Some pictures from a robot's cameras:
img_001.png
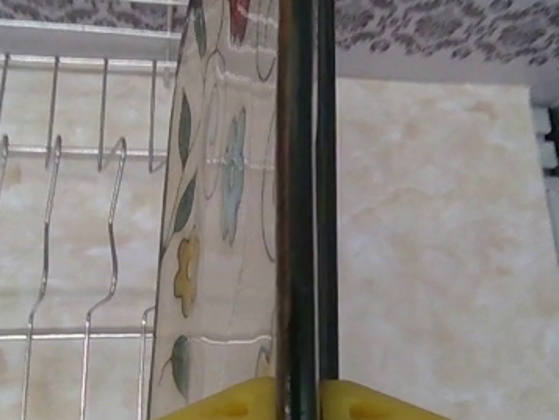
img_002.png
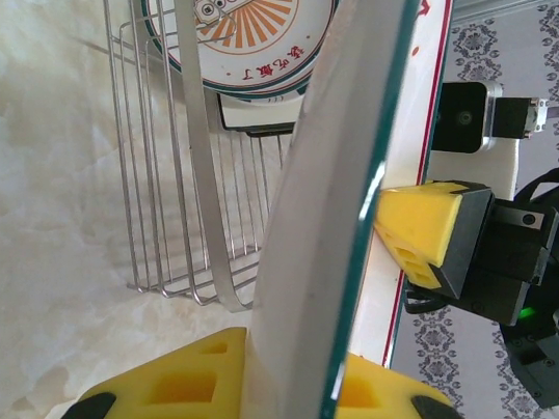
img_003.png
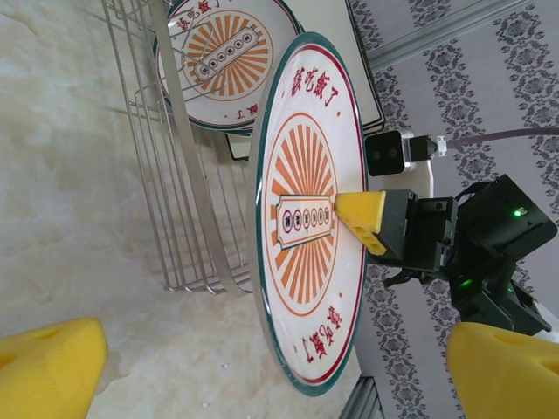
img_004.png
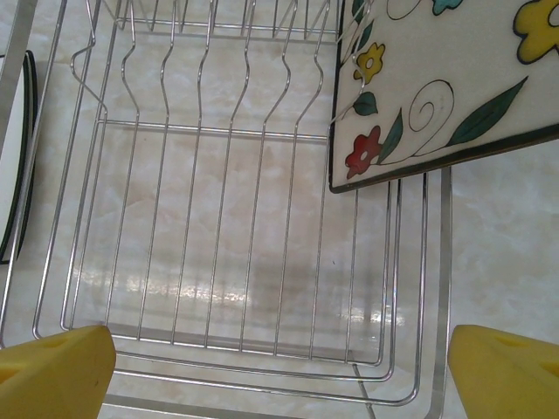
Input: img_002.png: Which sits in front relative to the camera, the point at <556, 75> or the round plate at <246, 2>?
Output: The round plate at <246, 2>.
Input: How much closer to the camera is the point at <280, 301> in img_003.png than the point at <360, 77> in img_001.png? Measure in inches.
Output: 10.7 in.
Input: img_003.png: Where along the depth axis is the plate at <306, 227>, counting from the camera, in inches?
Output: Approximately 8.4 in.
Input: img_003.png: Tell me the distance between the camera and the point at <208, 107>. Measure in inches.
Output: Approximately 16.1 in.
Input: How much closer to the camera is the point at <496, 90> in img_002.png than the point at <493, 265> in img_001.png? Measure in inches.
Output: 7.6 in.
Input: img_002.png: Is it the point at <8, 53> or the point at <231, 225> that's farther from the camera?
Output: The point at <231, 225>.
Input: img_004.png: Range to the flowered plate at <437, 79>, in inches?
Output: Approximately 8.4 in.
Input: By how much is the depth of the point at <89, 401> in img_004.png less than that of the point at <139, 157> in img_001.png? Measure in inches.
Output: 12.6 in.
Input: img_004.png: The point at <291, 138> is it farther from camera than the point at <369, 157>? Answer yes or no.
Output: Yes.
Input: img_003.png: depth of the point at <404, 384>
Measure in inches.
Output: Approximately 31.6 in.
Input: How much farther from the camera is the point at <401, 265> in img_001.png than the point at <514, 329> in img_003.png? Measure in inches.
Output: 3.2 in.
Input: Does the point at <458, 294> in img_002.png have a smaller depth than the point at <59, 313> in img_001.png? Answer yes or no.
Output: Yes.
